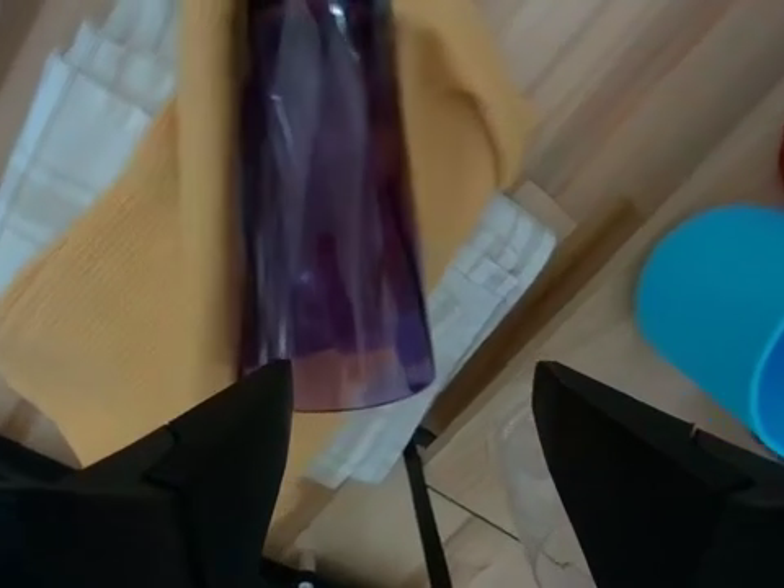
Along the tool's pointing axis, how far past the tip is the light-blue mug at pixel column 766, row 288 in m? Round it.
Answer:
0.08 m
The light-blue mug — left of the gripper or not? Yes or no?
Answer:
no
